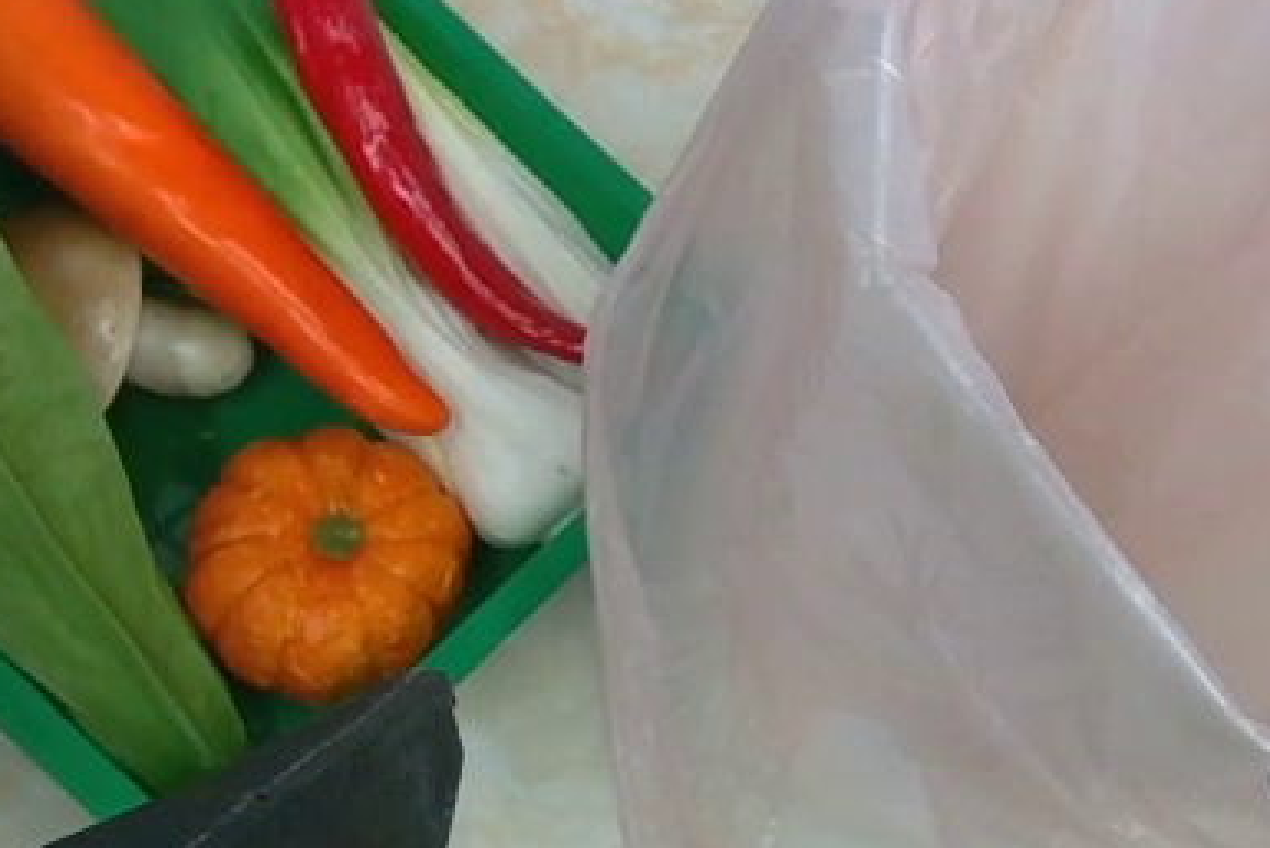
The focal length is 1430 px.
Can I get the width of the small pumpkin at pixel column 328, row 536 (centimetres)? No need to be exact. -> 7 centimetres.
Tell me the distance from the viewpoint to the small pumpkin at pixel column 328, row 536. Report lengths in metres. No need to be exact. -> 0.40 metres.
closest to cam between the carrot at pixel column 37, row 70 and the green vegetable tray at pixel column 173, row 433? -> The carrot.
